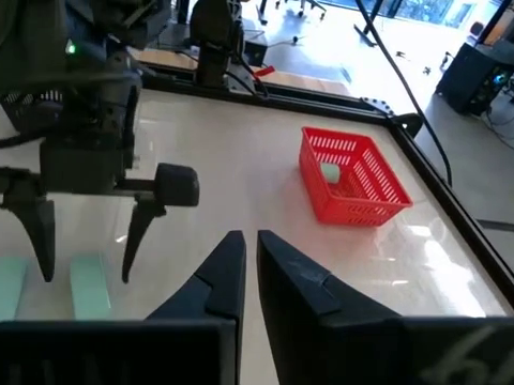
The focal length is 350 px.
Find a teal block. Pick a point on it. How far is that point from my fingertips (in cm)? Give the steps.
Where the fingertips would meet: at (257, 249), depth ~ 10.9 cm
Teal block: at (89, 282), depth ~ 32.1 cm
Forward = object depth - fingertip depth = 32.1 - 10.9 = 21.2 cm
Right of the fingertips ~ -13.5 cm
Down from the fingertips ~ 6.8 cm
Straight-line distance = sqrt(forward**2 + right**2 + down**2) = sqrt(21.2**2 + (-13.5)**2 + 6.8**2) = 26.0 cm
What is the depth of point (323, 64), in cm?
316.2
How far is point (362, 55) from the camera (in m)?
3.56
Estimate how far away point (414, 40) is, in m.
3.88
